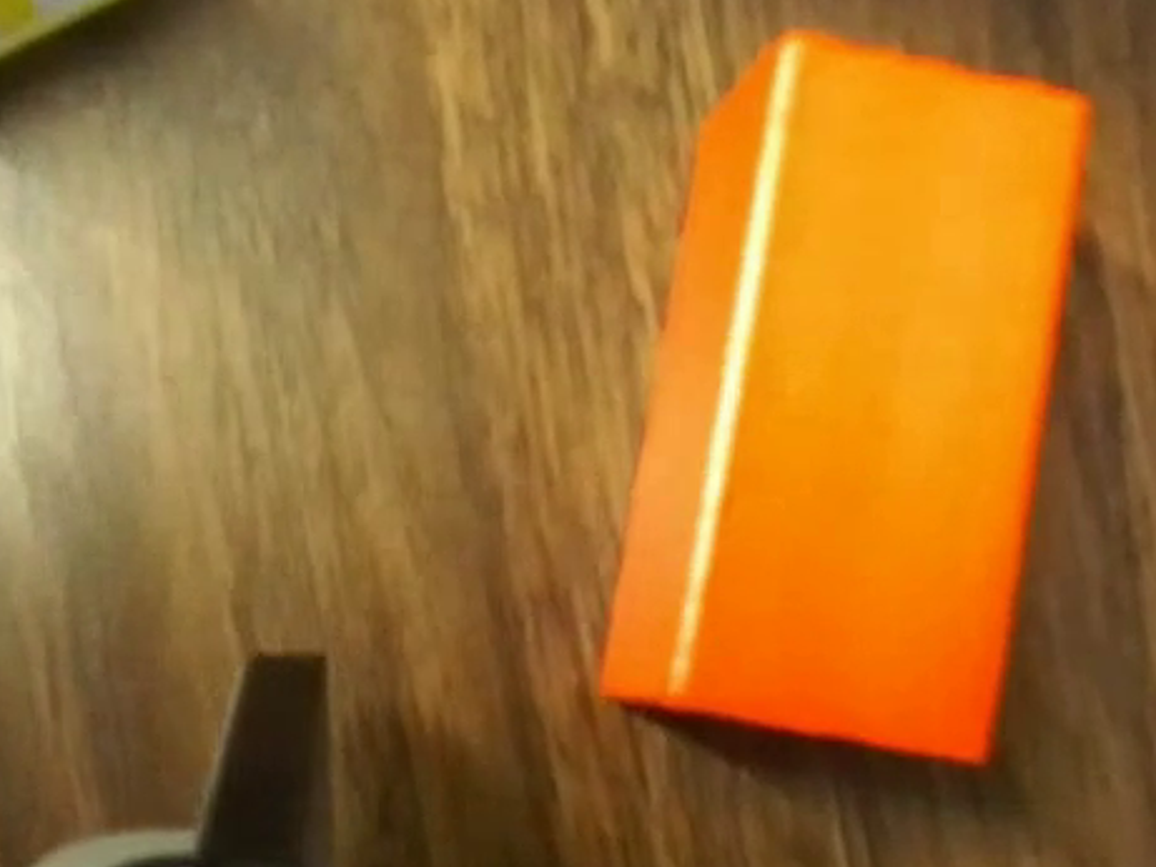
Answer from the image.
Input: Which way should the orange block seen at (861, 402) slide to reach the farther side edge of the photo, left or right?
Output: left
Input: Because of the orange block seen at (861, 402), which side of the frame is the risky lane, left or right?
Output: right
